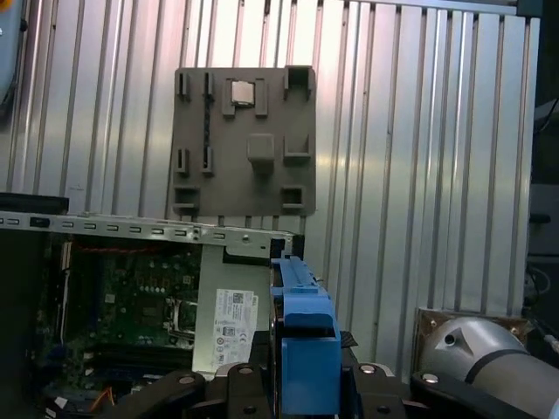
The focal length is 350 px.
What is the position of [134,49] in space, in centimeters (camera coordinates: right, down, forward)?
(-21.8, -25.0, 51.8)

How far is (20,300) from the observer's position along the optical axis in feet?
1.475

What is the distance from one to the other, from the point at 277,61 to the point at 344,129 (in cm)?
14.4

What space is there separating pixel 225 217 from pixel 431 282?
318 mm

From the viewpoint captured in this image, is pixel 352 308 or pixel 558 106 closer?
pixel 352 308

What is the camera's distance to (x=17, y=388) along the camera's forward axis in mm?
453

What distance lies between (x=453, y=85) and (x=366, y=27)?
15.9cm

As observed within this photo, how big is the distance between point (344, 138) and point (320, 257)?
0.182 m

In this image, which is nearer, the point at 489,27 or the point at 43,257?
the point at 43,257

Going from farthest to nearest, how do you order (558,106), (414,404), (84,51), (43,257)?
(558,106) → (84,51) → (43,257) → (414,404)

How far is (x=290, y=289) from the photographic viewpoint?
155 mm

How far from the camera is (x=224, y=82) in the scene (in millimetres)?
499

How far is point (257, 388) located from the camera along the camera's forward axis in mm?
105

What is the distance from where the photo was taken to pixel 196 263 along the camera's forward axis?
0.489 meters

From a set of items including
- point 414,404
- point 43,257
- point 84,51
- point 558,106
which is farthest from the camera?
point 558,106

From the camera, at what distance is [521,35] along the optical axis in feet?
1.728

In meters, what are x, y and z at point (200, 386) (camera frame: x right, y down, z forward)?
(-0.024, 0.054, 0.108)

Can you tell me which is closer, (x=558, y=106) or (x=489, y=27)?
(x=489, y=27)

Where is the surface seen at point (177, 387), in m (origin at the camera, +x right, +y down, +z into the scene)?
(-0.031, 0.053, 0.106)

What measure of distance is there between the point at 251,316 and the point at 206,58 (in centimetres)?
38.8

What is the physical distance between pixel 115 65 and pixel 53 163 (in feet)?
0.573

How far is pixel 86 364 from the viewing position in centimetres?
46.8

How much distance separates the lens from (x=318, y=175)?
0.514 m
